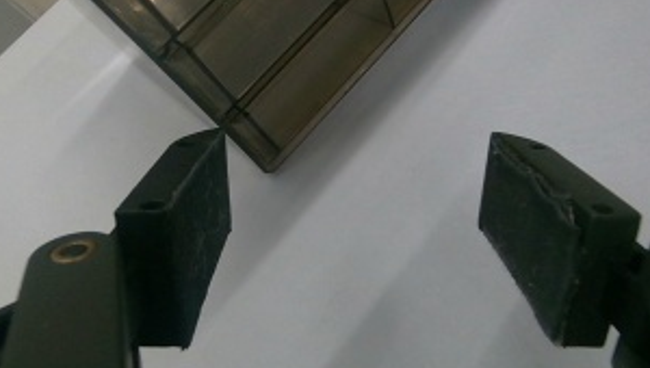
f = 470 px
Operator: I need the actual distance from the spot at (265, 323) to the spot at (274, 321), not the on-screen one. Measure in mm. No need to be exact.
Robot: 3 millimeters
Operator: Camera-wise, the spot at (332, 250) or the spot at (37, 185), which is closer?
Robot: the spot at (332, 250)
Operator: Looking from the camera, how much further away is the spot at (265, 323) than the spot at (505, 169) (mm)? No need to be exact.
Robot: 68 millimeters
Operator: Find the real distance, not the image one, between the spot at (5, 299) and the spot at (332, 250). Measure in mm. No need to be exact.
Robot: 160 millimeters
